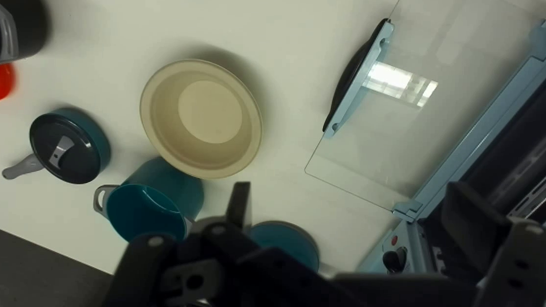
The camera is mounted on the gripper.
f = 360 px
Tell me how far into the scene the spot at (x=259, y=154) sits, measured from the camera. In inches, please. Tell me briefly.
The range from the camera to the spot at (x=259, y=154) is 19.3 inches.
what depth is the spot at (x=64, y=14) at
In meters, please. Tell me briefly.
The range from the camera to the spot at (x=64, y=14) is 0.450 meters.
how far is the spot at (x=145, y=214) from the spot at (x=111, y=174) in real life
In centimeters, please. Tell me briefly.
Straight-line distance, the spot at (x=111, y=174) to the spot at (x=145, y=214): 8.7 centimeters.
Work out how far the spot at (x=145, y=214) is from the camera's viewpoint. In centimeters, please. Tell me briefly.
From where the picture was taken, the spot at (x=145, y=214) is about 53.9 centimeters away.
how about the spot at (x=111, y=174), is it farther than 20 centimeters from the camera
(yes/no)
Yes.
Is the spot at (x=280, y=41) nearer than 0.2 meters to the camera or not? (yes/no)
No.
